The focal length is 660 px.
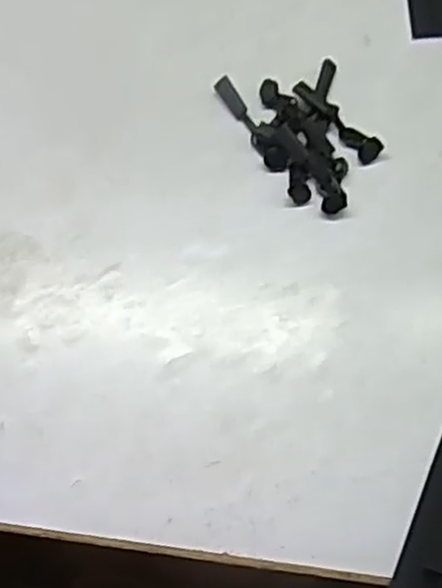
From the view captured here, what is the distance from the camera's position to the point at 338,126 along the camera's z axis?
41.2 centimetres

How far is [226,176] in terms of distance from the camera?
0.40 m

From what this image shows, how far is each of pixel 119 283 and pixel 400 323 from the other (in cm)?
15.8

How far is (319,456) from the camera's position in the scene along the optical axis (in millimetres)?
359

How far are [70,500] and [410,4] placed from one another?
13.62 inches

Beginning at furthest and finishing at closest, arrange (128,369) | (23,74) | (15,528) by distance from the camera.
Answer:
(23,74)
(128,369)
(15,528)

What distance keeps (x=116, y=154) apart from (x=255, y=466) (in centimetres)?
20.4

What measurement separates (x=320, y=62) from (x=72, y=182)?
0.16 metres

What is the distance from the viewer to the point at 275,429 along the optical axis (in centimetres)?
36.1

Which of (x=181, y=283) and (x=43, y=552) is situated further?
(x=43, y=552)

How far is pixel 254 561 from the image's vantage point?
338 mm

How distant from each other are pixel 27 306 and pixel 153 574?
23.7cm

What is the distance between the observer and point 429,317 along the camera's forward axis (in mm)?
386

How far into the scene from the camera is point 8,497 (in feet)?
1.11

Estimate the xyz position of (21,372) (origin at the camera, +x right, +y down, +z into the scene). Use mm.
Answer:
(-114, 44, 365)

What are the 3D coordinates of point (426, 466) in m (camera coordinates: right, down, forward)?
(0.107, 0.093, 0.357)

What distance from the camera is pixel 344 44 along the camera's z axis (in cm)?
43.2

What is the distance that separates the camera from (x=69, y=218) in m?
0.40

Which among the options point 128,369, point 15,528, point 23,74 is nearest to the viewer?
point 15,528

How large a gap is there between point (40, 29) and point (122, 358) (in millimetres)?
221

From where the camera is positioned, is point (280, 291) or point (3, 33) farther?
point (3, 33)

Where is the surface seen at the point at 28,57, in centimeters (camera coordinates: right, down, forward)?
(-12.3, -14.4, 43.7)

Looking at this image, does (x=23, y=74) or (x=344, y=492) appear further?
(x=23, y=74)
